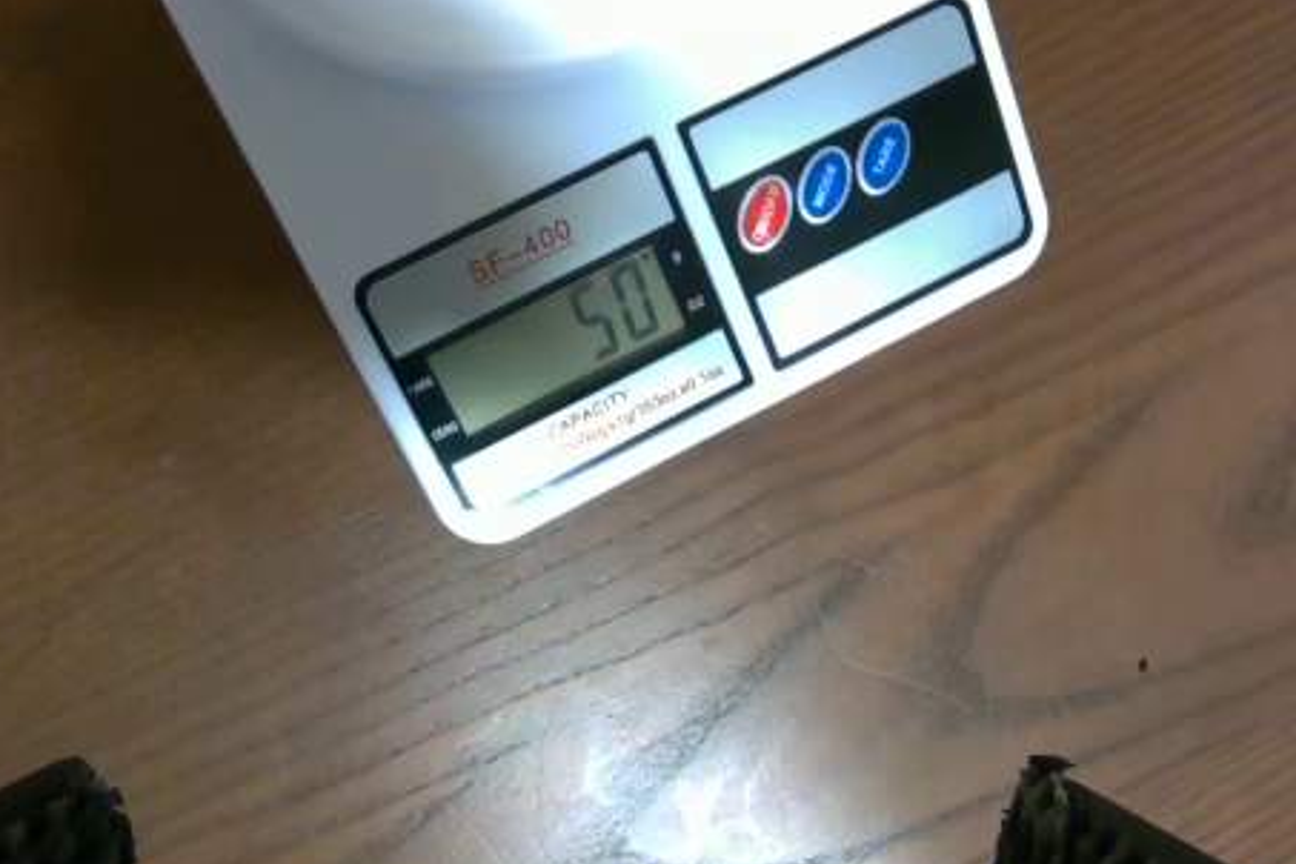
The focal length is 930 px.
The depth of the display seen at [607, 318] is 19.1 cm.
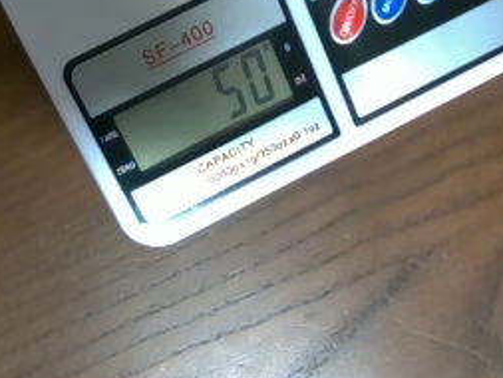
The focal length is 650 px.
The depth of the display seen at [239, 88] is 19.1 cm.
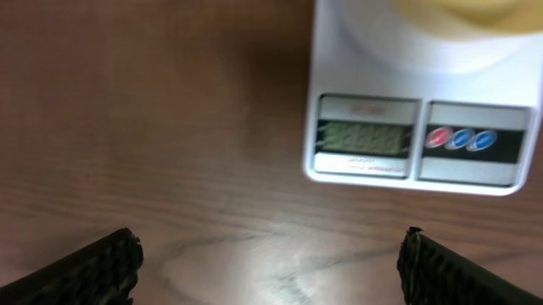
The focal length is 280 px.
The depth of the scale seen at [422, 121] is 18.5 cm.
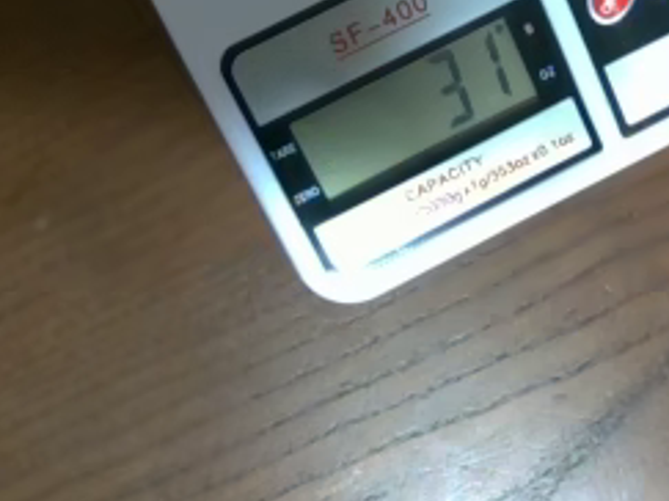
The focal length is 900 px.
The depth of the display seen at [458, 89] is 19.3 cm.
